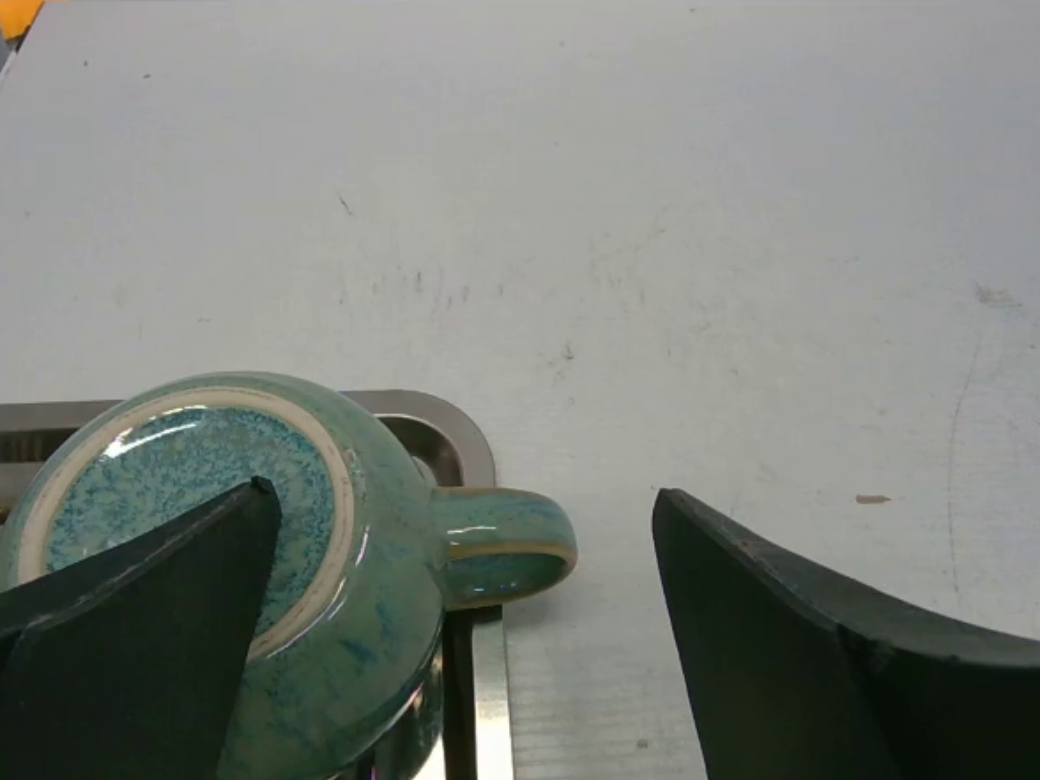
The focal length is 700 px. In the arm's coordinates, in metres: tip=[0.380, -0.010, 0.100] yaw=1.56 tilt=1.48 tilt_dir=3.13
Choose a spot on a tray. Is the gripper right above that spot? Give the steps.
Tray: at (439, 777)
Going straight down, the gripper lands at: (462, 553)
Offset right in the image ≈ -0.006 m
Offset up in the image ≈ -0.042 m
Image right, in the arm's axes = (cos(yaw), sin(yaw)) = (cos(1.56), sin(1.56)) = (0.011, 1.000)
Image up, in the arm's axes = (-sin(yaw), cos(yaw)) = (-1.000, 0.011)
Move = offset right · image right + offset up · image up = -0.006 · (0.011, 1.000) + (-0.042) · (-1.000, 0.011) = (0.042, -0.006) m
Goal = tip + move = (0.380, -0.010) + (0.042, -0.006) = (0.422, -0.016) m
Length of the move = √(0.042² + (-0.006)²) = 0.042 m
Lined up (within 0.02 m)? 0.042 ≥ 0.02, so no
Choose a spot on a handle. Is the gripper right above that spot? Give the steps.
Handle: at (510, 538)
Going straight down, the gripper lands at: (462, 553)
Offset right in the image ≈ 0.012 m
Offset up in the image ≈ 0.005 m
Image right, in the arm's axes = (cos(yaw), sin(yaw)) = (cos(1.56), sin(1.56)) = (0.011, 1.000)
Image up, in the arm's axes = (-sin(yaw), cos(yaw)) = (-1.000, 0.011)
Move = offset right · image right + offset up · image up = 0.012 · (0.011, 1.000) + 0.005 · (-1.000, 0.011) = (-0.005, 0.012) m
Goal = tip + move = (0.380, -0.010) + (-0.005, 0.012) = (0.375, 0.002) m
Length of the move = √((-0.005)² + 0.012²) = 0.013 m
Lined up (within 0.02 m)? 0.013 < 0.02, so yes
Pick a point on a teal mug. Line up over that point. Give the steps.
Teal mug: at (384, 550)
Going straight down, the gripper lands at: (462, 553)
Offset right in the image ≈ -0.017 m
Offset up in the image ≈ -0.008 m
Image right, in the arm's axes = (cos(yaw), sin(yaw)) = (cos(1.56), sin(1.56)) = (0.011, 1.000)
Image up, in the arm's axes = (-sin(yaw), cos(yaw)) = (-1.000, 0.011)
Move = offset right · image right + offset up · image up = -0.017 · (0.011, 1.000) + (-0.008) · (-1.000, 0.011) = (0.008, -0.017) m
Goal = tip + move = (0.380, -0.010) + (0.008, -0.017) = (0.388, -0.027) m
Length of the move = √(0.008² + (-0.017)²) = 0.019 m
Lined up already (within 0.02 m)? 0.019 < 0.02, so yes
